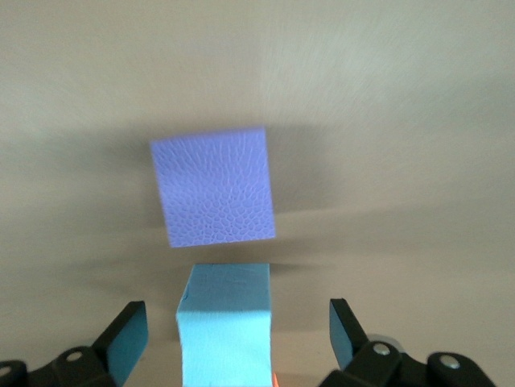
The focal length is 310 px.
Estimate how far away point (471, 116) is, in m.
0.21
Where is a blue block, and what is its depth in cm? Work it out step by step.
Position in the image: (225, 322)
Opposite edges: (178, 325), (270, 325)
Size in pixels = 270 - 178 = 92 px
Actual size ≈ 5.2 cm
Depth = focal length * actual size / size in pixels = 310 * 5.2 / 92 = 17.5 cm
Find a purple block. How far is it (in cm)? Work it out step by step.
Position in the image: (214, 187)
Opposite edges: (159, 193), (270, 182)
Size in pixels = sqrt((270 - 159)^2 + (193 - 182)^2) = 112 px
Actual size ≈ 5.8 cm
Depth = focal length * actual size / size in pixels = 310 * 5.8 / 112 = 16.1 cm
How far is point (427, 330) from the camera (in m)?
0.26
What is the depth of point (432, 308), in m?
0.25
